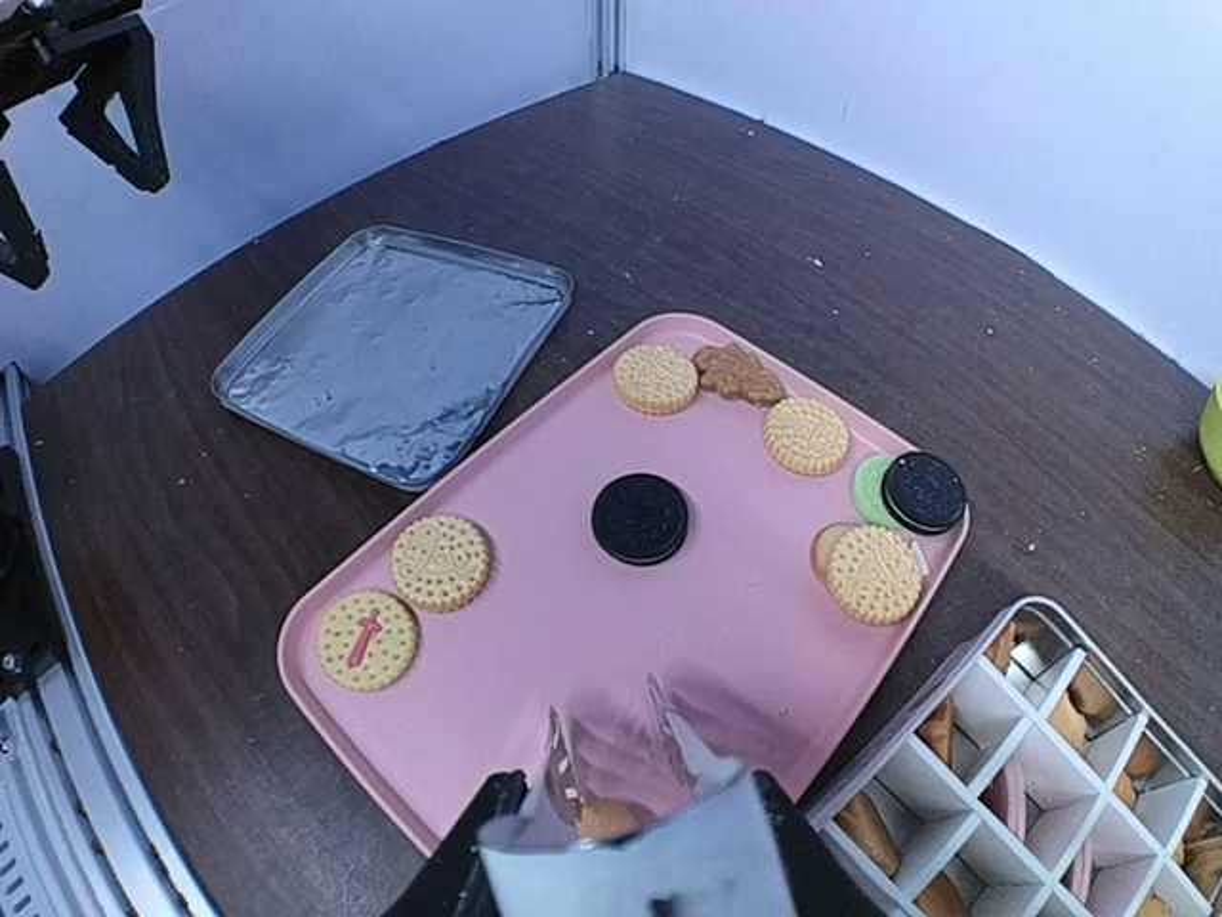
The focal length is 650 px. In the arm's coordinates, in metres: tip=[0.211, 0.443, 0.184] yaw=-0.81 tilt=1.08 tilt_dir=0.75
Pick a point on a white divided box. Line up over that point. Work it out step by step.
White divided box: at (999, 822)
Going straight down, the gripper lands at: (626, 854)
Error right in the image ≈ 0.137 m
Error up in the image ≈ -0.008 m, ignoring height (the point only appears above the landing spot because of the viewpoint)
Image right, in the arm's axes = (cos(yaw), sin(yaw)) = (cos(-0.81), sin(-0.81)) = (0.689, -0.724)
Image up, in the arm's axes = (-sin(yaw), cos(yaw)) = (0.724, 0.689)
Move = error right · image right + error up · image up = 0.137 · (0.689, -0.724) + (-0.008) · (0.724, 0.689) = (0.089, -0.105) m
New position = tip + move = (0.211, 0.443) + (0.089, -0.105) = (0.300, 0.338) m
Distance to move = √(0.089² + (-0.105)²) = 0.138 m
Lined up to begin with (within 0.02 m)? 0.138 ≥ 0.02, so no
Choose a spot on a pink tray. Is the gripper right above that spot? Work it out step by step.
Pink tray: at (732, 621)
Going straight down, the gripper lands at: (626, 854)
Error right in the image ≈ 0.049 m
Error up in the image ≈ 0.102 m
Image right, in the arm's axes = (cos(yaw), sin(yaw)) = (cos(-0.81), sin(-0.81)) = (0.689, -0.724)
Image up, in the arm's axes = (-sin(yaw), cos(yaw)) = (0.724, 0.689)
Move = error right · image right + error up · image up = 0.049 · (0.689, -0.724) + 0.102 · (0.724, 0.689) = (0.108, 0.035) m
New position = tip + move = (0.211, 0.443) + (0.108, 0.035) = (0.319, 0.478) m
Distance to move = √(0.108² + 0.035²) = 0.114 m
Lined up (within 0.02 m)? 0.114 ≥ 0.02, so no
